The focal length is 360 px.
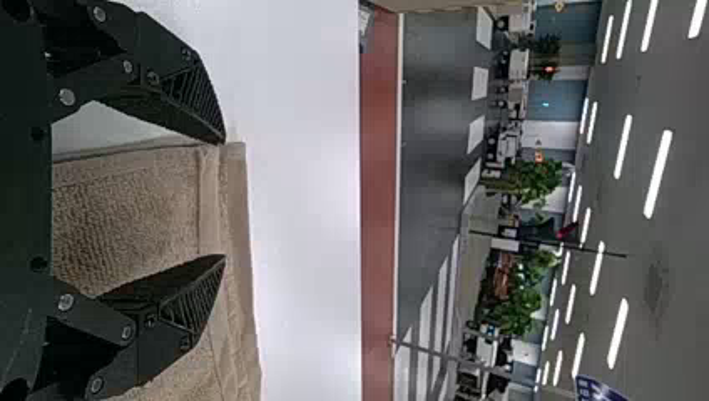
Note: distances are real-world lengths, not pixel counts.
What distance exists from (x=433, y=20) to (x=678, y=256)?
3883mm

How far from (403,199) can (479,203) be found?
16.613 ft

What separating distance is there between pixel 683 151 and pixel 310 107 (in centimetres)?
581.3

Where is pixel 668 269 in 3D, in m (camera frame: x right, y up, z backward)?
(3.820, -0.867, -4.370)

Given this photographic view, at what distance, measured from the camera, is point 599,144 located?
960.5cm

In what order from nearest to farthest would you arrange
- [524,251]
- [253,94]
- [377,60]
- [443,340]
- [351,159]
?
[253,94]
[351,159]
[377,60]
[443,340]
[524,251]

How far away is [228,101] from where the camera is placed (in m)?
0.234

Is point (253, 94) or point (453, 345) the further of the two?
point (453, 345)

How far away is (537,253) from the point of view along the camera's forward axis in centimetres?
1291.7

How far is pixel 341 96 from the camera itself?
0.365m

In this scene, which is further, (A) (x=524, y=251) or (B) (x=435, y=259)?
(A) (x=524, y=251)

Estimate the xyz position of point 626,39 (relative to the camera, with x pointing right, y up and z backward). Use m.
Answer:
(6.210, 3.660, -8.196)

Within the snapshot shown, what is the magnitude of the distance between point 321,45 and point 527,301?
38.445 feet

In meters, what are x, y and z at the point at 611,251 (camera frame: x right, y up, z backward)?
(4.979, -1.022, -6.965)

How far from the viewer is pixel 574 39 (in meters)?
12.196

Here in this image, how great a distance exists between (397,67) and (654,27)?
6311 millimetres

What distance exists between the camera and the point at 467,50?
527.4cm

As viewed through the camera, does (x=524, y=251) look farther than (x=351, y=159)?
Yes

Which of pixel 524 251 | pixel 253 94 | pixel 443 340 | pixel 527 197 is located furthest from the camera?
pixel 524 251

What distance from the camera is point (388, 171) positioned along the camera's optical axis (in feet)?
9.728

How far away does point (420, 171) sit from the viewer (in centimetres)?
381.7

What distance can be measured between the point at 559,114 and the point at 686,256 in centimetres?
1068.0

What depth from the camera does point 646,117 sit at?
5998 mm
